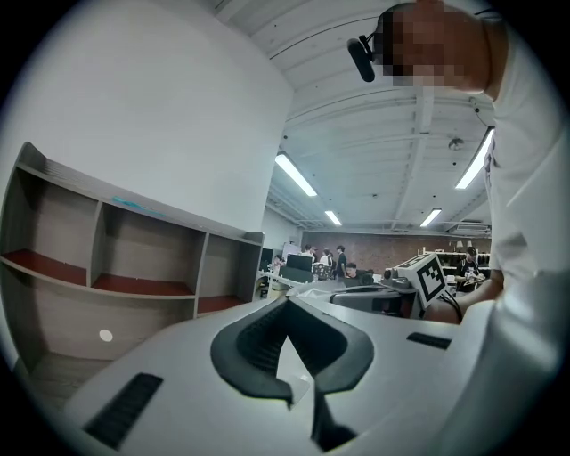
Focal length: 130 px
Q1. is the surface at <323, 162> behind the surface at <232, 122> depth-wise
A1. yes

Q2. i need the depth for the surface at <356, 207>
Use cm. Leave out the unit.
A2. 365

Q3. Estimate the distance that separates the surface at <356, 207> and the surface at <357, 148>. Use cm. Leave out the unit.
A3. 228

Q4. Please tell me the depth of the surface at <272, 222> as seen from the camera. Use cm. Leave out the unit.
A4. 462

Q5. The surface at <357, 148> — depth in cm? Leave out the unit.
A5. 171

